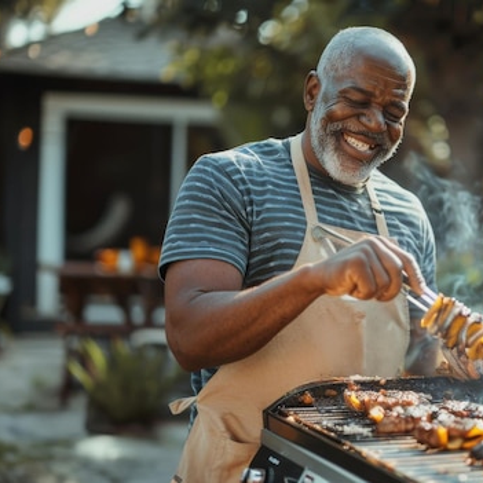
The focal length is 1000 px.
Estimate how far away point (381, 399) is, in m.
2.330
